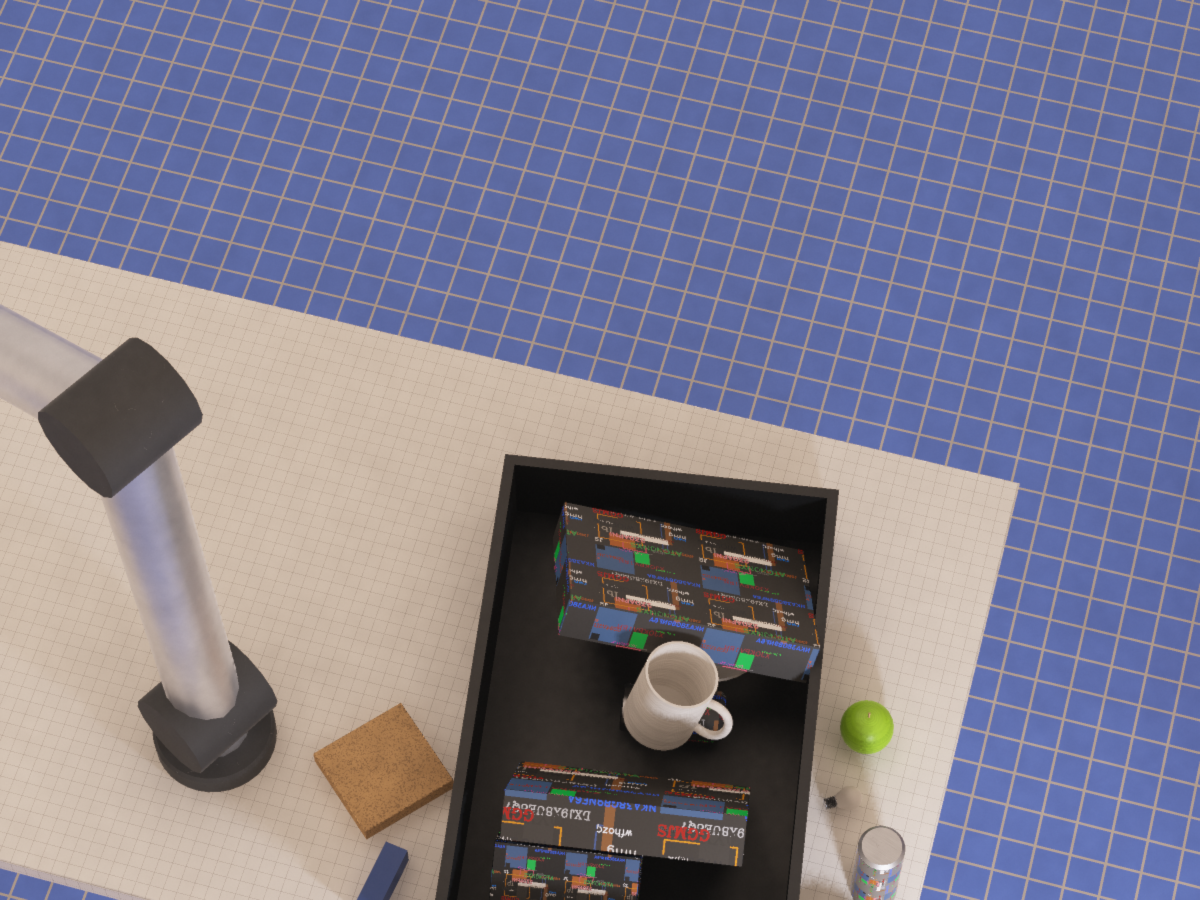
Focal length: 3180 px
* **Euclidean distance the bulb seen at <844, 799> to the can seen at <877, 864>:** 0.17 meters
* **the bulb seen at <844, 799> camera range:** 3.68 meters
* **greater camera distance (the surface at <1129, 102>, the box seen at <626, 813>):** The surface at <1129, 102>
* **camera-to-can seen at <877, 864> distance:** 3.52 meters
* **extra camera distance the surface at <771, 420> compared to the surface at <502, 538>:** 0.92 meters
